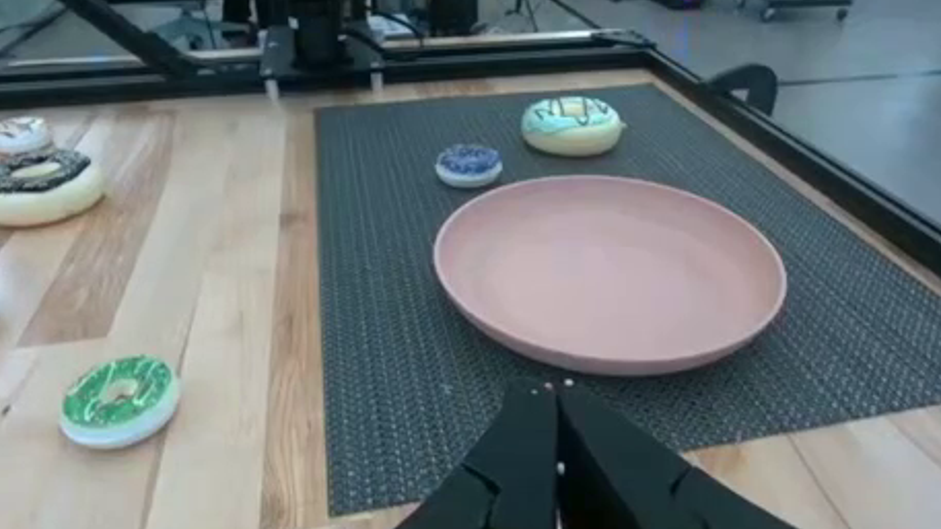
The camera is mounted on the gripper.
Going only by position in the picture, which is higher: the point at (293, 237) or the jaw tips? the point at (293, 237)
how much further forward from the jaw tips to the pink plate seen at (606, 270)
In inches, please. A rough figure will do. 11 inches
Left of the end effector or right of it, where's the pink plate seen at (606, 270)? right
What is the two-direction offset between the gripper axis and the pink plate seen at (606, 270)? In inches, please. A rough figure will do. 2 inches right / 3 inches down
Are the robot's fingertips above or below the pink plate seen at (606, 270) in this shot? below
